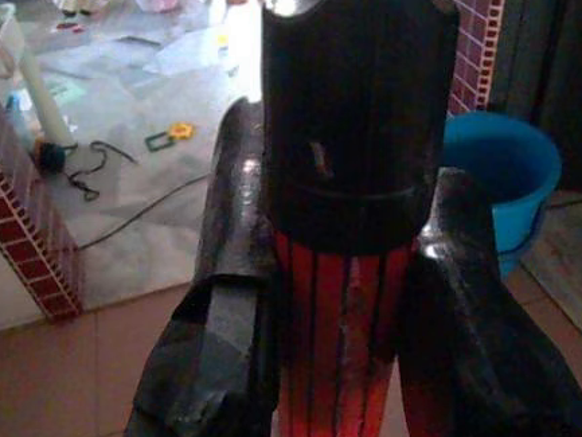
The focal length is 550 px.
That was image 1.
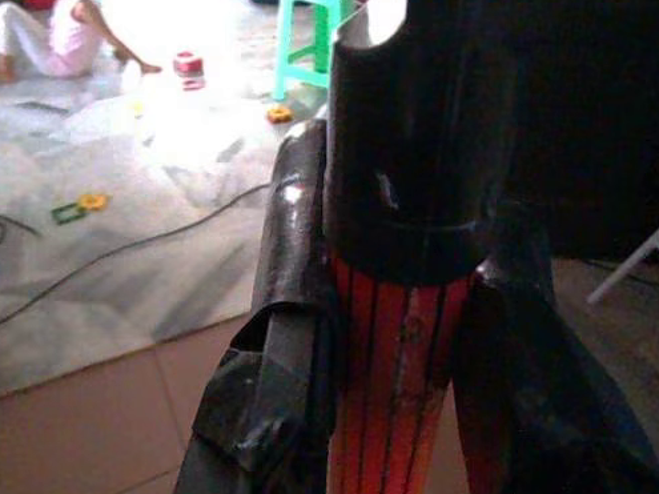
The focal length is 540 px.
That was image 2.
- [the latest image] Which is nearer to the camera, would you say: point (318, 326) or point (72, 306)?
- Point (318, 326).
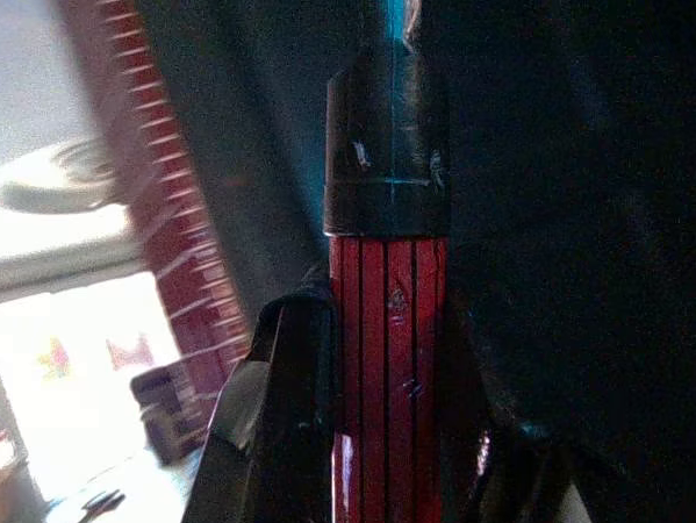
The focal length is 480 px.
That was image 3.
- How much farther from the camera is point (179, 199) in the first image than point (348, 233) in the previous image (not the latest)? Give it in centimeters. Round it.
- 121 cm.
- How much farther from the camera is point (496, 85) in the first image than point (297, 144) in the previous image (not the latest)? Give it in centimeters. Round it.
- 93 cm.
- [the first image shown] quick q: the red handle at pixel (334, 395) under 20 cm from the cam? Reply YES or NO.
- YES.
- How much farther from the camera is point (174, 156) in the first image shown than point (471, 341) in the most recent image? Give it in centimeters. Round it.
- 133 cm.
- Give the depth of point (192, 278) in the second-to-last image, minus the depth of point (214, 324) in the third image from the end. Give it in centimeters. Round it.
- 114 cm.
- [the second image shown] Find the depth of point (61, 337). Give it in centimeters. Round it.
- Approx. 108 cm.
